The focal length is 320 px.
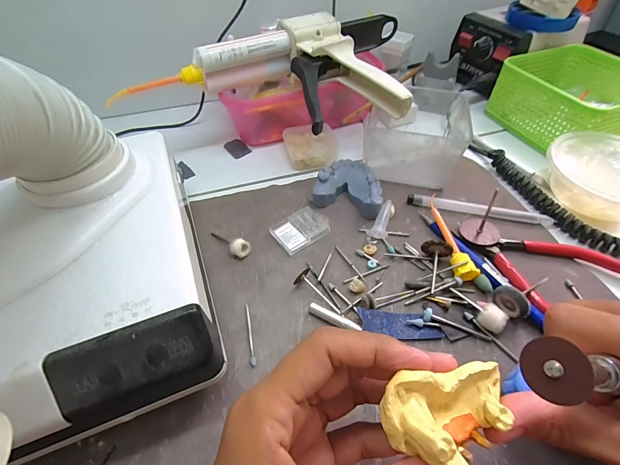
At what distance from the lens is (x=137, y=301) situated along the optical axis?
17.2cm

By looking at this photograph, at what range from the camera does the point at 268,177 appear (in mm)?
343

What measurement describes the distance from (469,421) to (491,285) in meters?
0.14

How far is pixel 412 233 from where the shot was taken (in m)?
0.29

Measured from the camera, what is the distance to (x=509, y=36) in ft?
1.26

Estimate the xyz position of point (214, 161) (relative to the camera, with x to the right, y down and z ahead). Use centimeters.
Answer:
(-10.7, -7.9, 35.9)

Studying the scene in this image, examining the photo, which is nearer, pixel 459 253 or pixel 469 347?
pixel 469 347

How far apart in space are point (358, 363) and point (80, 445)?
0.584ft

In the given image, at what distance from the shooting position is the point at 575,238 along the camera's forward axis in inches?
11.05

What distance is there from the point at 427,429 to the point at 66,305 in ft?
0.61

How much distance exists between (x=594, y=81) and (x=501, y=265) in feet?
1.12

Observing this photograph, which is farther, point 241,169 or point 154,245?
point 241,169

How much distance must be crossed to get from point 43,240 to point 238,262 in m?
0.13

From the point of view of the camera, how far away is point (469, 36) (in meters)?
0.43

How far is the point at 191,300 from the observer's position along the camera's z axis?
0.568ft

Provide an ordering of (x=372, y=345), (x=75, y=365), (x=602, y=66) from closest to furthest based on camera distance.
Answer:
1. (x=372, y=345)
2. (x=75, y=365)
3. (x=602, y=66)

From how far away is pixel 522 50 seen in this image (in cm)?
38.2

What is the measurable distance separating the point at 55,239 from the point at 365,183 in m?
0.24

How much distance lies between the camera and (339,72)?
1.150 ft

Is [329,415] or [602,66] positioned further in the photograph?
[602,66]

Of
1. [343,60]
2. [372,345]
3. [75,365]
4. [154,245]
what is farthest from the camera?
[343,60]

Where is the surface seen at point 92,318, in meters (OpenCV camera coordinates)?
(-0.112, 0.044, 0.165)

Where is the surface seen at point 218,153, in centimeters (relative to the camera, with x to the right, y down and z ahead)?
(-10.6, -9.2, 37.0)
